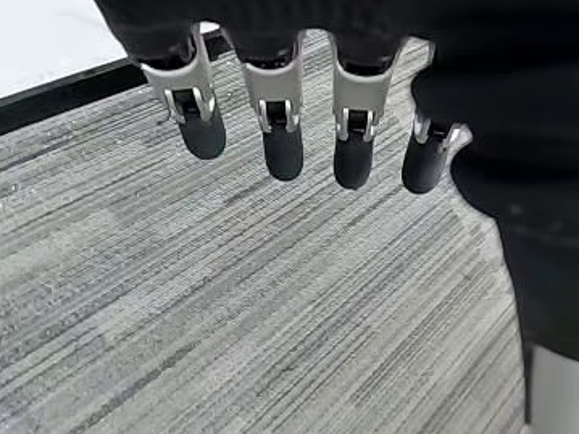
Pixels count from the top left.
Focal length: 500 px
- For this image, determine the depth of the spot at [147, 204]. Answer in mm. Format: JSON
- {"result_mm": 656}
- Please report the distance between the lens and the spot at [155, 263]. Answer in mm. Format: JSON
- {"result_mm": 633}
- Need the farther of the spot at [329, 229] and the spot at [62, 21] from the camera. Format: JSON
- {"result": "spot at [329, 229]"}
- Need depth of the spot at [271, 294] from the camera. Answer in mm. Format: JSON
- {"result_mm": 693}
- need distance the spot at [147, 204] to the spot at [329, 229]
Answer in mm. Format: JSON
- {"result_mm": 271}
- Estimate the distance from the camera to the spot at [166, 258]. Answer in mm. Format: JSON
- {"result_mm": 642}
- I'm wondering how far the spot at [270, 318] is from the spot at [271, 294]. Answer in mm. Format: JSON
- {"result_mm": 34}
